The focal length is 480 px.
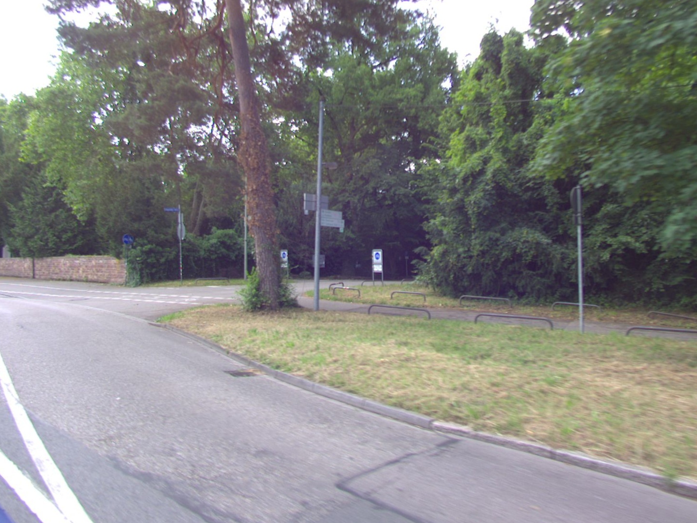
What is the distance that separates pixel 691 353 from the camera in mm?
8013

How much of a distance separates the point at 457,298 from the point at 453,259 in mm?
1955

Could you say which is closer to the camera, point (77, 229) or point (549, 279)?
point (549, 279)

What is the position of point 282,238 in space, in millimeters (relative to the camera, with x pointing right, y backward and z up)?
(-2006, -14700, 683)

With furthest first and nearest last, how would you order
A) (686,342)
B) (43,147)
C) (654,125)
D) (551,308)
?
(43,147)
(551,308)
(686,342)
(654,125)

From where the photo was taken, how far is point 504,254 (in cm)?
1707

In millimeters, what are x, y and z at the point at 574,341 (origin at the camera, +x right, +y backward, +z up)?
(4469, -9459, -1535)

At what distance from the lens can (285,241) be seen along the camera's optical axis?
14.7 meters

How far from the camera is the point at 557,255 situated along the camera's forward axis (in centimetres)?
1627

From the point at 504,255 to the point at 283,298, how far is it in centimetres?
797

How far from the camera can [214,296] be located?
2209cm

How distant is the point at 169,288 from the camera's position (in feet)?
84.6

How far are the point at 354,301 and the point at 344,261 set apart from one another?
1800 cm

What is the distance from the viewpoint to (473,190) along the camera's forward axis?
62.0 ft

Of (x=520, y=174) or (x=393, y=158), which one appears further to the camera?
(x=393, y=158)

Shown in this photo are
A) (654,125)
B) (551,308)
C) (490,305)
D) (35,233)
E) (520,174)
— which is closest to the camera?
(654,125)

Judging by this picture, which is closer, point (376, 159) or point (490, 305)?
point (490, 305)

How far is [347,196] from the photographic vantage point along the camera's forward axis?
38537mm

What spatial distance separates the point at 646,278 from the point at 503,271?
4.54 metres

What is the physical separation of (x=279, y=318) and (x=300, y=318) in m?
0.78

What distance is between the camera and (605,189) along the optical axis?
16.8 metres

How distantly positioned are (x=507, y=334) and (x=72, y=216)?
34.4 m

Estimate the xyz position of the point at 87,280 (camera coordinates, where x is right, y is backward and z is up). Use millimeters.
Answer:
(-16801, -30964, -1152)
